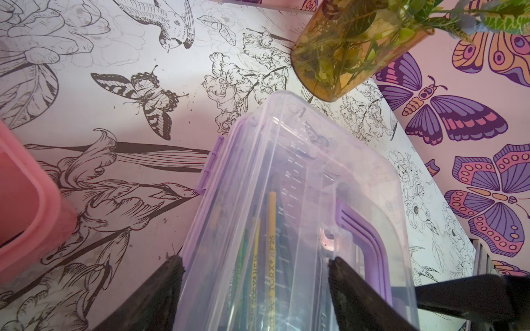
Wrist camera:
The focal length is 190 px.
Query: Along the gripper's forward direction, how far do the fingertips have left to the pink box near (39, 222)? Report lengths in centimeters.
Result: around 0.8 cm
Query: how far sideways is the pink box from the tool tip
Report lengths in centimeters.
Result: left 11.0 cm
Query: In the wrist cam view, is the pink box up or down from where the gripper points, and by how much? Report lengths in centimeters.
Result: up 2.0 cm
